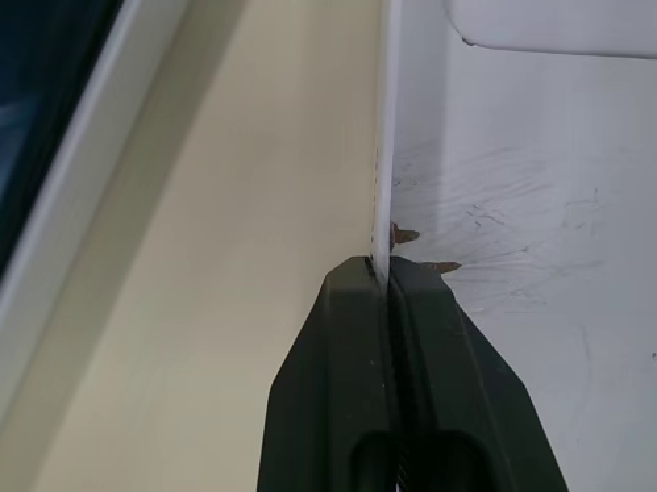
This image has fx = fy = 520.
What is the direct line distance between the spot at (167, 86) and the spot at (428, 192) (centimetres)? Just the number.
5.8

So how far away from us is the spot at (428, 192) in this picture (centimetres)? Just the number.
10.4

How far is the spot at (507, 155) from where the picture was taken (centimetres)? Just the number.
10.3

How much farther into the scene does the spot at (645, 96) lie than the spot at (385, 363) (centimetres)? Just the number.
3.9

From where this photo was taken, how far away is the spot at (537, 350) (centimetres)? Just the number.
10.7

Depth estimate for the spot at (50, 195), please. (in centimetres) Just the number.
9.4

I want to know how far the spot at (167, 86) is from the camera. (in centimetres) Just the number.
10.7

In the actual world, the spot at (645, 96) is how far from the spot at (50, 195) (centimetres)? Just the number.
12.0

